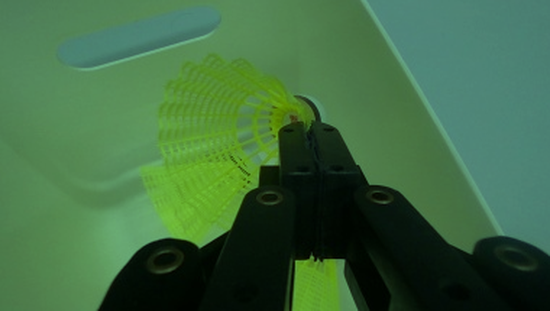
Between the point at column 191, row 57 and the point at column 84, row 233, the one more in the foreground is the point at column 191, row 57.
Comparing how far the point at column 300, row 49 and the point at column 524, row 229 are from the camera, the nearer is the point at column 300, row 49.
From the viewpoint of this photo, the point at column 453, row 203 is 26.1 centimetres away.
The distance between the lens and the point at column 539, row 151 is 28.4 centimetres.
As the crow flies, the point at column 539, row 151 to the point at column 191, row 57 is 31.6 centimetres.
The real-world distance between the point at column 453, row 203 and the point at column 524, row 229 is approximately 6.6 centimetres.
